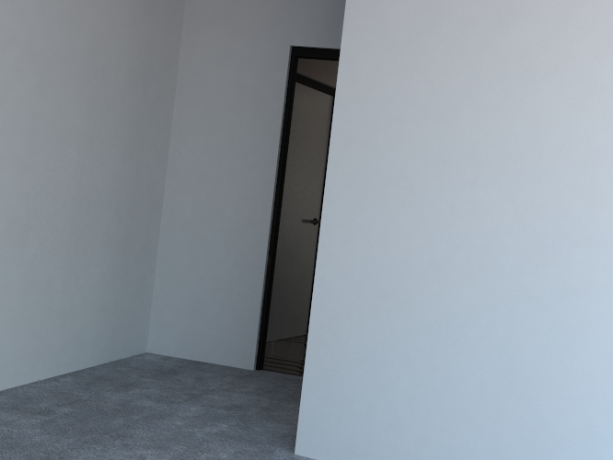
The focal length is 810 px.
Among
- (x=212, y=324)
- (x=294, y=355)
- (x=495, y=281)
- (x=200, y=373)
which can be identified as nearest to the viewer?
(x=495, y=281)

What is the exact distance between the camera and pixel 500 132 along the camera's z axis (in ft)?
10.4

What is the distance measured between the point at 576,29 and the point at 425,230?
99 cm

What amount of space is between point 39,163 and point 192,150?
51.6 inches

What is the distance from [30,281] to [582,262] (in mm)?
2785

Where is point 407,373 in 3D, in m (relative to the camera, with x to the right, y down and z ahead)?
(0.42, 0.59, 3.34)

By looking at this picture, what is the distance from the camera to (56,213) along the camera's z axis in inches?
175

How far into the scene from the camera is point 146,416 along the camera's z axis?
397 cm

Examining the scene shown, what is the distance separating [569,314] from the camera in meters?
3.03

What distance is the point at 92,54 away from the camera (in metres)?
4.57

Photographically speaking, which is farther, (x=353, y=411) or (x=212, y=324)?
(x=212, y=324)

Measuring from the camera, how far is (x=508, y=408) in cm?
313

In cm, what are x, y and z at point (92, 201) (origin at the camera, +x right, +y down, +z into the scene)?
(-120, -16, 473)

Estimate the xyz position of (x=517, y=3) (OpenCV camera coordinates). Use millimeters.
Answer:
(842, -906, 3157)

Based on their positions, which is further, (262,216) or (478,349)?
(262,216)

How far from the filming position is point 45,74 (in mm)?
4227

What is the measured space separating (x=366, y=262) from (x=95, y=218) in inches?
78.3

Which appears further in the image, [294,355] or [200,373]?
[294,355]

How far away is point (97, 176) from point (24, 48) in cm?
91

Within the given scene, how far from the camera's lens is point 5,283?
13.6 feet

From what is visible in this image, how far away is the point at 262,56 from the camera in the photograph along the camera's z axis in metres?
5.25

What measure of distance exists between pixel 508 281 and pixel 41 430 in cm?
209

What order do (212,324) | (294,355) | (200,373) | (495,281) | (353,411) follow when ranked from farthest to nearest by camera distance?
(294,355), (212,324), (200,373), (353,411), (495,281)
